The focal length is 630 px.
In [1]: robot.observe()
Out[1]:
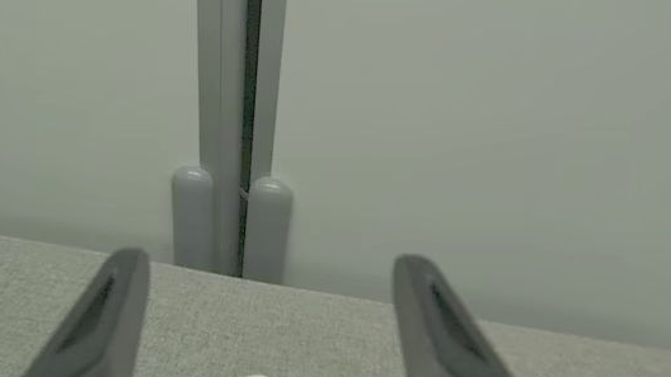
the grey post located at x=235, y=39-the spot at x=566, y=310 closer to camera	The grey post located at x=235, y=39.
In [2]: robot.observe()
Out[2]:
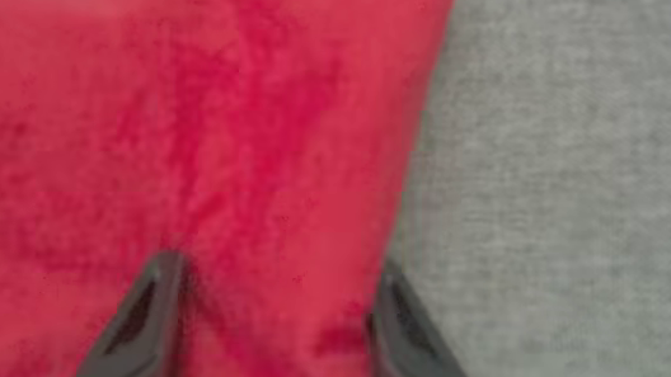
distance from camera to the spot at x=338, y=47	0.108m.
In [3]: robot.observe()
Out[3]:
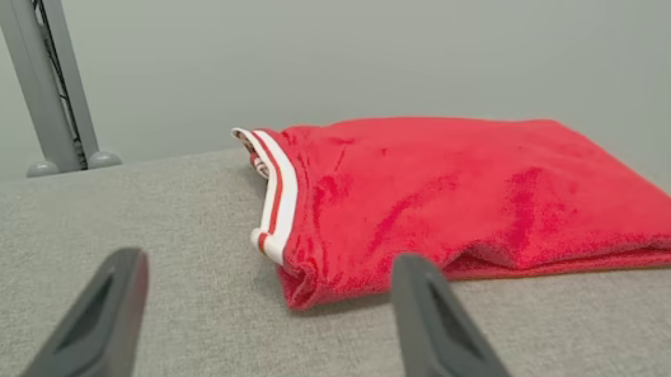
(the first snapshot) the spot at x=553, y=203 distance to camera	0.527m.
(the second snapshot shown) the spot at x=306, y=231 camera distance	0.097m.
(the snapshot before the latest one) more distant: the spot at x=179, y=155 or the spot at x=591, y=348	The spot at x=179, y=155.
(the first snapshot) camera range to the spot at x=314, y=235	0.571m.
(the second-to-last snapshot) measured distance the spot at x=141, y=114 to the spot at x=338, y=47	0.036m.
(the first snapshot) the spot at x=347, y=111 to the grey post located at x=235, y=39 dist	0.103m.
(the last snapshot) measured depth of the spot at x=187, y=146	0.723m.
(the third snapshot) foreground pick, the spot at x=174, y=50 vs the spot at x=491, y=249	The spot at x=491, y=249.
